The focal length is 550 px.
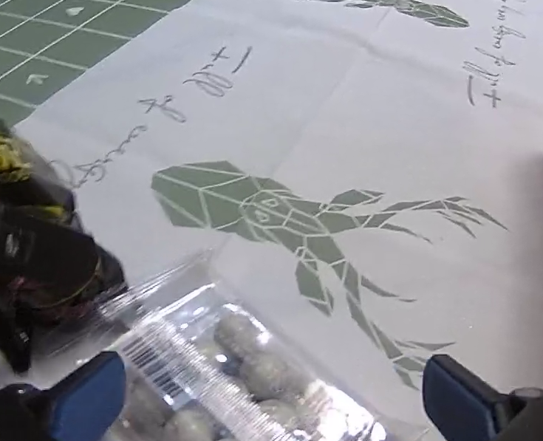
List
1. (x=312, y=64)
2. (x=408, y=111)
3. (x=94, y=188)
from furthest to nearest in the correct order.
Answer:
1. (x=312, y=64)
2. (x=408, y=111)
3. (x=94, y=188)

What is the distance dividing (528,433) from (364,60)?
0.999 ft

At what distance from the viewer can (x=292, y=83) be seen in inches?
12.50

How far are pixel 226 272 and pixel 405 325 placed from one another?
0.234 feet

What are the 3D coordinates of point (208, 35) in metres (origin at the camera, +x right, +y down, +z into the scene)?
(-0.042, -0.124, 0.356)

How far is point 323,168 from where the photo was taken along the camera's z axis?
0.263 meters

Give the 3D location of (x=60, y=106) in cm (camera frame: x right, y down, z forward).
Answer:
(-11.6, -6.3, 28.6)

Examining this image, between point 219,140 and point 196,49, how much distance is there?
0.098 m

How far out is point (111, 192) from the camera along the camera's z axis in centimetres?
24.0

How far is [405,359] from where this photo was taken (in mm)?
190

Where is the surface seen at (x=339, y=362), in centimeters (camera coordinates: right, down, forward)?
(2.4, 4.9, 18.8)

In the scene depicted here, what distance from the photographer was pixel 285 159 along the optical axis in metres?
0.265

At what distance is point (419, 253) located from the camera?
0.748 ft

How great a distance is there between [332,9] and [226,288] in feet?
0.914

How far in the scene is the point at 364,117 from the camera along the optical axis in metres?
0.298

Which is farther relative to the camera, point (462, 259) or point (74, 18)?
point (74, 18)

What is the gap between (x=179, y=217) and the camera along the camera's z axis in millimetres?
232

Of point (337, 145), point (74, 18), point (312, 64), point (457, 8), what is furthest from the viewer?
point (457, 8)

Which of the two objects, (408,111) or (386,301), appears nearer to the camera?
(386,301)

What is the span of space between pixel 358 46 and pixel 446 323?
224mm

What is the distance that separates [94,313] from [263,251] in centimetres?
7.1

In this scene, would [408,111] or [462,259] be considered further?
[408,111]

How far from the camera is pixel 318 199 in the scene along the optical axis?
246mm
